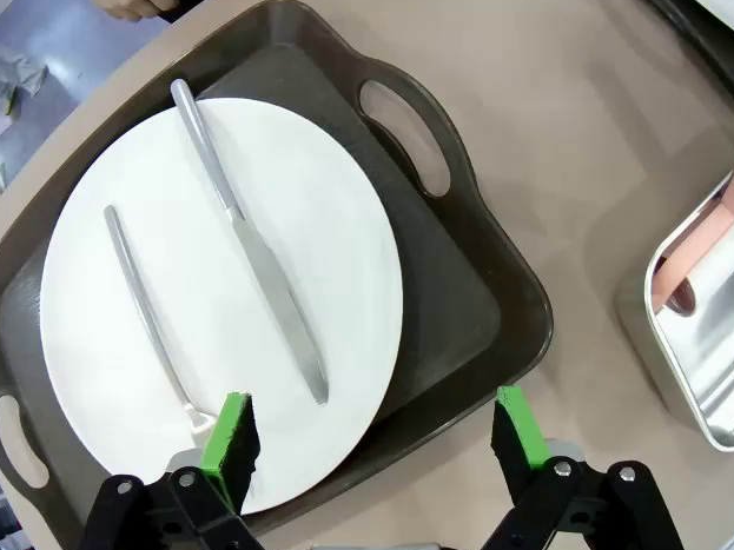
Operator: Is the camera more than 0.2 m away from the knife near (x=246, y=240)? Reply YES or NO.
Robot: YES
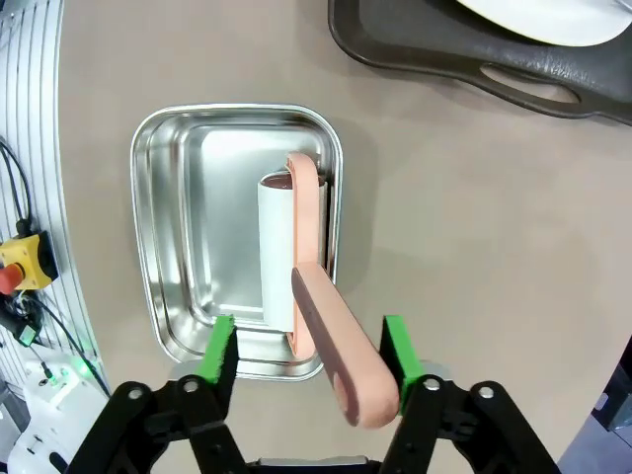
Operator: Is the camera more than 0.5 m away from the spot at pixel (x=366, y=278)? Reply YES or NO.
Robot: NO
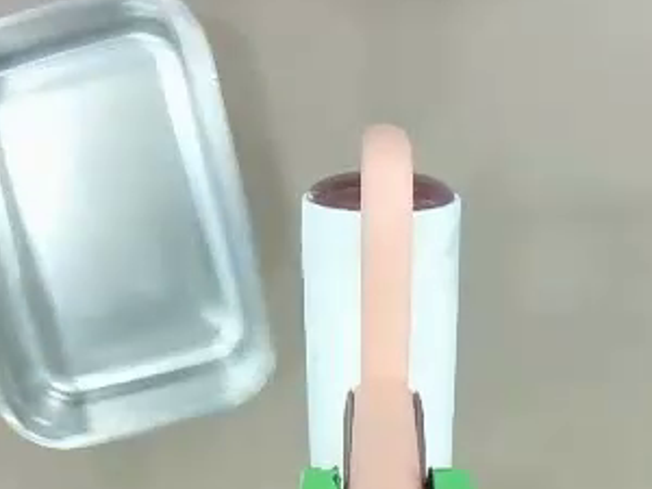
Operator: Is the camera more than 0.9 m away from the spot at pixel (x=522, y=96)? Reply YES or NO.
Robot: NO
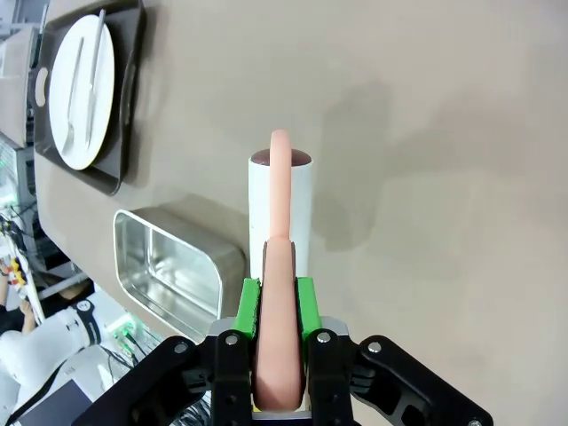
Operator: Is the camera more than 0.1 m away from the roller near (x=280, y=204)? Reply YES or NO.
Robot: YES
